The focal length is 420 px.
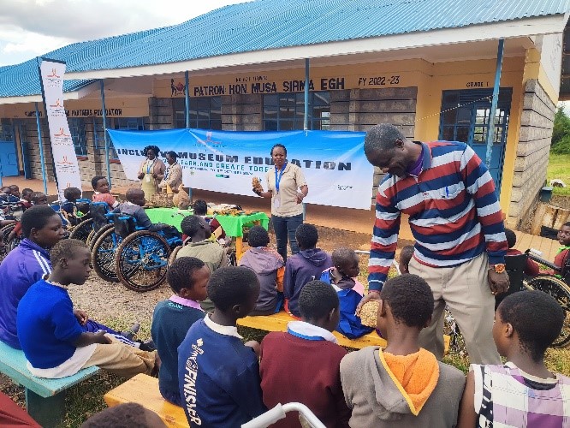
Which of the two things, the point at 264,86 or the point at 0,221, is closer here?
the point at 0,221

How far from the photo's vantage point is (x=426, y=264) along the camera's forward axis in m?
2.53

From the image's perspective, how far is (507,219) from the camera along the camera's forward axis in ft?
24.0

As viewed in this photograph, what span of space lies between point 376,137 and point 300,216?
3.24 meters

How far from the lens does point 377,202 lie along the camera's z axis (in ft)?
8.73

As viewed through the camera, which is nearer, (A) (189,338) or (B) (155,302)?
(A) (189,338)

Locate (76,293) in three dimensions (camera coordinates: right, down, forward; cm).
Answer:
(-262, 100, 526)

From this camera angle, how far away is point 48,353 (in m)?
2.69

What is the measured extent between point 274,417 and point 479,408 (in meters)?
0.75

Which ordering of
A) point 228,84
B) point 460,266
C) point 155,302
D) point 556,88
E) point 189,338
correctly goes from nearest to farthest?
point 189,338, point 460,266, point 155,302, point 228,84, point 556,88

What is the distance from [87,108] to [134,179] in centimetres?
543

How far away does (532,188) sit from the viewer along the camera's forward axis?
9.70 m

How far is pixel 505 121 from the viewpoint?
25.0 feet

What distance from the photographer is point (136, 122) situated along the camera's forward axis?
1264 centimetres

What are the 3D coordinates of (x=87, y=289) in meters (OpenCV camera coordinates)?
(-2.54, 0.97, 5.37)

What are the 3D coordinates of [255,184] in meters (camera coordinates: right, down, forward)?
(-0.40, -0.40, 5.61)

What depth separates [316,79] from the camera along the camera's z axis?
8859mm

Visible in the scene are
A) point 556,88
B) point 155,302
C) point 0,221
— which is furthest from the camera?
point 556,88

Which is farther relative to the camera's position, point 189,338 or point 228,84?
point 228,84

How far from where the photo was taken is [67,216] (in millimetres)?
6184

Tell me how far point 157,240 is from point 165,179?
2.71 metres

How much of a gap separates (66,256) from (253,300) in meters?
1.40

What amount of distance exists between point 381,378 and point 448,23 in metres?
5.24
